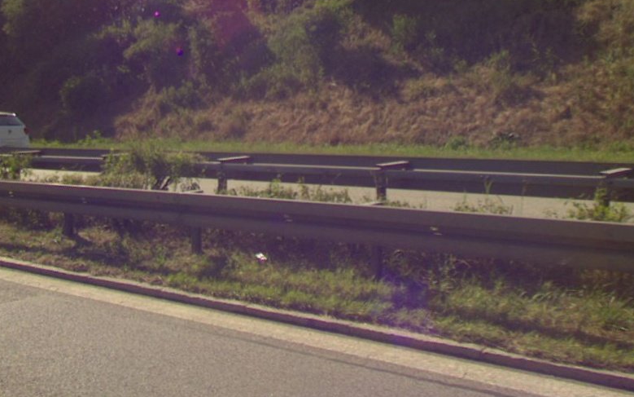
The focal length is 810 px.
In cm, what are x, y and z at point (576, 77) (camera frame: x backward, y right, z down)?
(-2568, 782, -365)

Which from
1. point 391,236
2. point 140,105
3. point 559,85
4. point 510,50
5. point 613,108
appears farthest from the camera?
point 140,105

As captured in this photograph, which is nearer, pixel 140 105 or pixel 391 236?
pixel 391 236

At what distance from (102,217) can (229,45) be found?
2820 centimetres

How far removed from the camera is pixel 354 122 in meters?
28.5

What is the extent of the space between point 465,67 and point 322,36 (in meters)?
6.45

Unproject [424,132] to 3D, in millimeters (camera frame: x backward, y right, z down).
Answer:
(-26573, 3376, -2082)

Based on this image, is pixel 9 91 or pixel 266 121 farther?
pixel 9 91

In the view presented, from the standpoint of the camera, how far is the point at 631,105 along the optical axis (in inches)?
950

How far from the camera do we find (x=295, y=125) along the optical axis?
2987 centimetres

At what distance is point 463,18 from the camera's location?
101 ft

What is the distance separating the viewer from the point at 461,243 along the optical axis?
5.85 meters

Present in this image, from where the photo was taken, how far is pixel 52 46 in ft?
137

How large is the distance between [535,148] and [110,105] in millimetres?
20670

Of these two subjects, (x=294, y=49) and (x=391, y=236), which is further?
(x=294, y=49)

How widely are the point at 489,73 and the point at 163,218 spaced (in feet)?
71.3

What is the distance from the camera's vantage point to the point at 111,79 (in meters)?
37.7

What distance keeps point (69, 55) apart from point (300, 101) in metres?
16.1

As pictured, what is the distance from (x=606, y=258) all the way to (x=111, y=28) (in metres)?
38.5

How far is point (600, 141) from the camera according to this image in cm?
2341

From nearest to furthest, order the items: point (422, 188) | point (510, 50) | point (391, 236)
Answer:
1. point (391, 236)
2. point (422, 188)
3. point (510, 50)

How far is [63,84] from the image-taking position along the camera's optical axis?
40036 millimetres

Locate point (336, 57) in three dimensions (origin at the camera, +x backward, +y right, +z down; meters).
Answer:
(-31.86, 0.73, -5.37)
